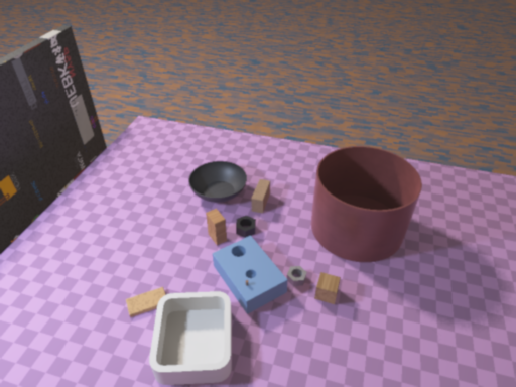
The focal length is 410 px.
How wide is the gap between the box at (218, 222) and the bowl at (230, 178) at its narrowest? 4.3 cm
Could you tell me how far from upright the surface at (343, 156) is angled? 0°
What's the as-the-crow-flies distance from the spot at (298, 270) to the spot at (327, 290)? 6.1 cm
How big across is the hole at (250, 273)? 1.6 cm
